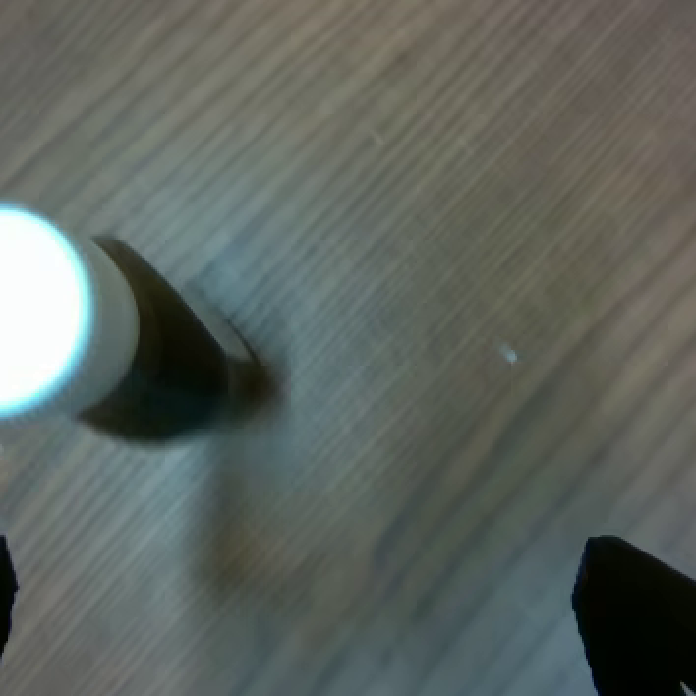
side shift to align with the white cap seen at (x=8, y=303) (m) ... left 0.037
the white cap seen at (x=8, y=303) vert. offset from the tool axis, wrist cam (m) ... up 0.040
